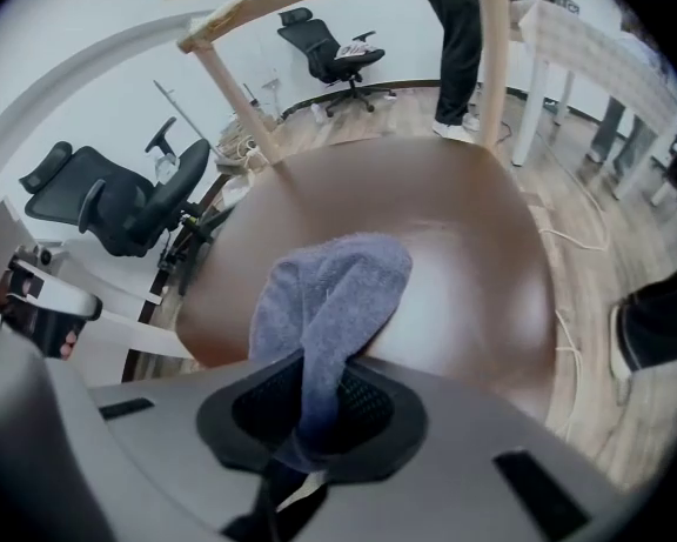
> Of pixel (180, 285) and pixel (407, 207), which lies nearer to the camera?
Pixel (407, 207).
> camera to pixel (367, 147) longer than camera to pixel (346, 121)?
No.
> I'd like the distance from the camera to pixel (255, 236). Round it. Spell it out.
Twenty centimetres.
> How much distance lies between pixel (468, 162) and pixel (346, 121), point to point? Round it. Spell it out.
One hundred forty-eight centimetres.
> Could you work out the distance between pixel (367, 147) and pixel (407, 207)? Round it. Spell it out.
Thirteen centimetres.
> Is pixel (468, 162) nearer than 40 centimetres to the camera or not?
Yes.
